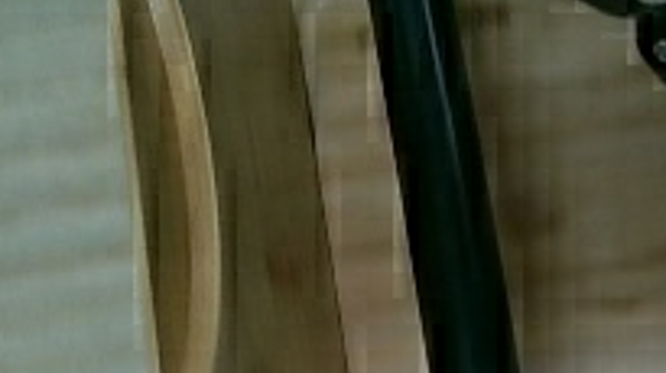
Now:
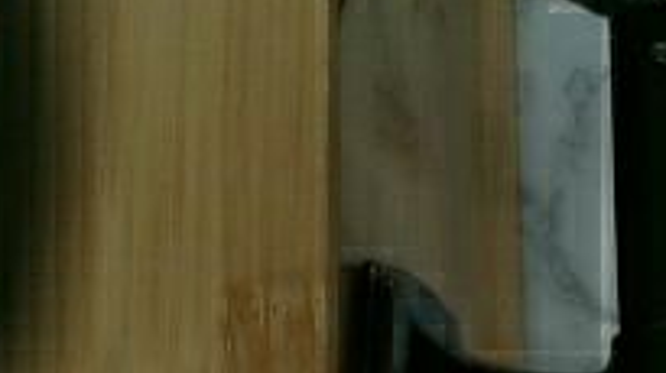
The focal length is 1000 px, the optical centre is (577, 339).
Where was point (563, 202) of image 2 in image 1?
out of view
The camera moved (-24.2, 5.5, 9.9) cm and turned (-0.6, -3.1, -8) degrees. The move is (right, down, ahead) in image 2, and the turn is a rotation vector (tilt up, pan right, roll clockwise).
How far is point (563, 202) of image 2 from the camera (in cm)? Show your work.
In image 1: out of view, so can't triangulate
Depth ≈ 24.1 cm
